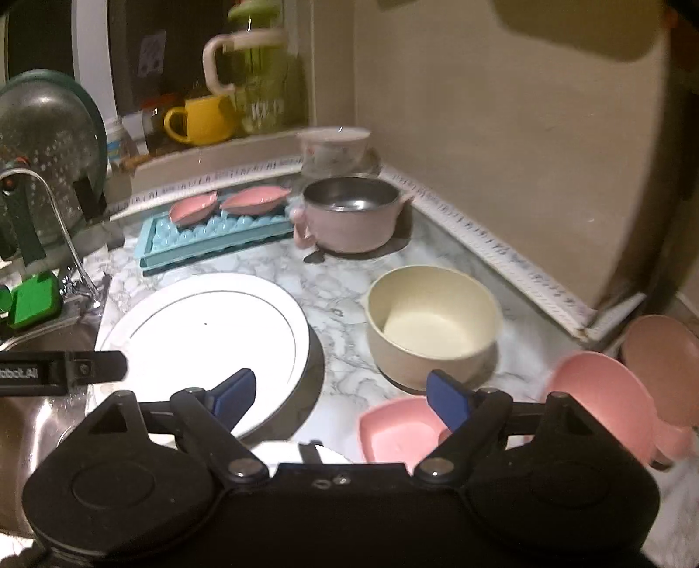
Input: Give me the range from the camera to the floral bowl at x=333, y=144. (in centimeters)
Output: The depth is 42.2 cm.
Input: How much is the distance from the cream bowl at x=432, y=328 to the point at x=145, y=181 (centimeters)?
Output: Roughly 48.8 cm in a straight line.
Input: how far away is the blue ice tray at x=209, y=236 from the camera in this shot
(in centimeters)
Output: About 42.1 cm from the camera.
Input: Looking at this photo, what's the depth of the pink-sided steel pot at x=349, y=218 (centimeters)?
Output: It's 36.3 cm away.
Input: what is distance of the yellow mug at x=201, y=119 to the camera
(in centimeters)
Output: 43.3 cm from the camera.
